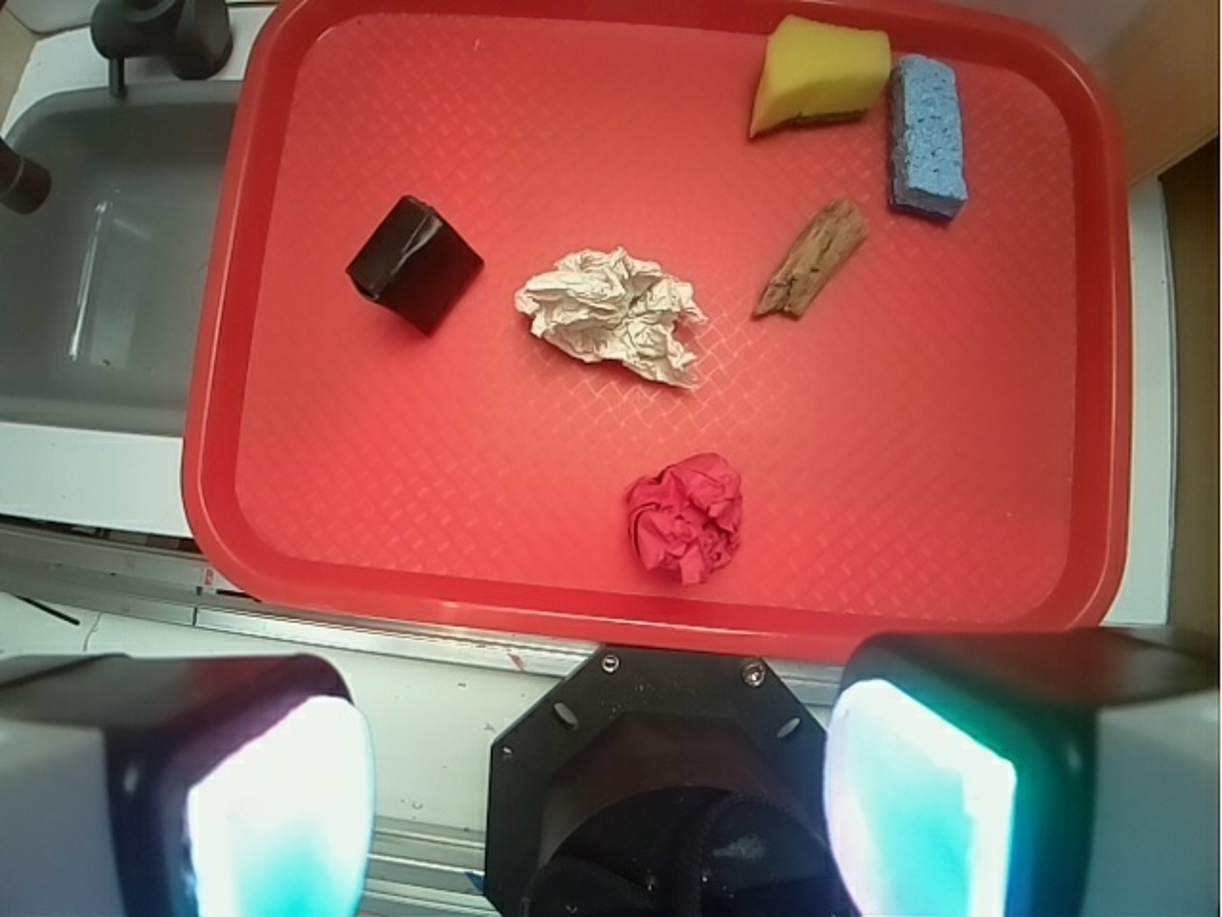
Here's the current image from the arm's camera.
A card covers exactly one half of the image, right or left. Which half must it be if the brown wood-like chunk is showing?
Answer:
Left.
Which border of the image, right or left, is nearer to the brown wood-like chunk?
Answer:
Right.
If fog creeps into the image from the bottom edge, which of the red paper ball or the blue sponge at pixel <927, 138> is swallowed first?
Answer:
The red paper ball.
